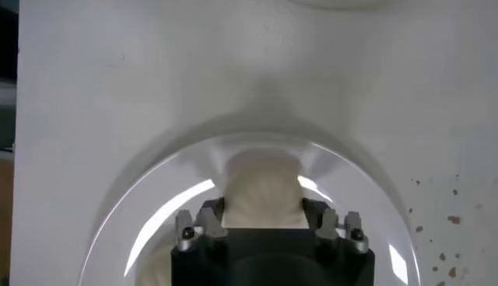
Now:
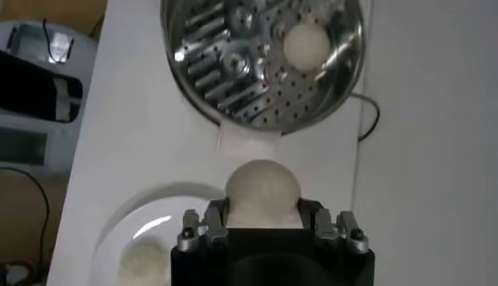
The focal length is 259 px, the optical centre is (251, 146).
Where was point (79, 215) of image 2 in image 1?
[51, 192]
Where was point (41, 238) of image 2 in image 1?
hidden
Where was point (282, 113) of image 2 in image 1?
out of view
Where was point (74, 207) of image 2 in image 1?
[38, 177]
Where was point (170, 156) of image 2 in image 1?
[205, 59]
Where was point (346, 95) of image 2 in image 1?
out of view
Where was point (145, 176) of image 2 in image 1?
[164, 104]
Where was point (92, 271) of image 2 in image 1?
out of view
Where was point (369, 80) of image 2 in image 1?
out of view
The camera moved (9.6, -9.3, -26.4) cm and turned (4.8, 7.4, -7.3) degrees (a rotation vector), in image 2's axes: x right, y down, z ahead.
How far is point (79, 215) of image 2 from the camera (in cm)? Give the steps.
Match in image 1: (51, 192)
Lens distortion: small
With the camera's turn undone = (51, 192) rotated by (-4.8, -7.4, 7.3) degrees = (-19, 190)
Shift in x = -19 - 79 = -98 px
Pixels from centre = -19 - 251 = -270 px
Depth = (focal length * move right - pixels from centre * move ahead) / shift = (259 * 9.6 - (-270) * (-26.4)) / (-98) = (2486.4 - 7128) / (-98) = -4641.6 / (-98) = 47.4 cm
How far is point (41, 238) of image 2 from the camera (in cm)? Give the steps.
Match in image 1: hidden, so can't triangulate
Depth ~ 110.3 cm
